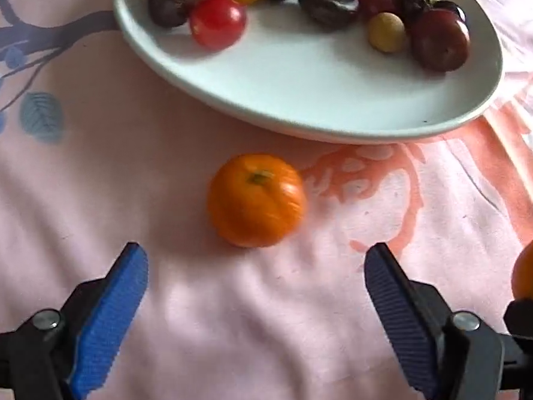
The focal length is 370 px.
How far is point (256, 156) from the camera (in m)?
0.144
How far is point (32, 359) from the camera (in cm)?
5.8
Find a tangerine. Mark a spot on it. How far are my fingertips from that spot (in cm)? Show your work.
Where the fingertips would meet: at (253, 246), depth ~ 13.1 cm
Tangerine: at (256, 200), depth ~ 13.4 cm
Ahead = object depth - fingertip depth = 13.4 - 13.1 = 0.3 cm
Right of the fingertips ~ 0.1 cm
Down from the fingertips ~ -1.6 cm
Distance = sqrt(ahead**2 + right**2 + down**2) = sqrt(0.3**2 + 0.1**2 + (-1.6)**2) = 1.6 cm
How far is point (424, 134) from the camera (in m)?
0.146
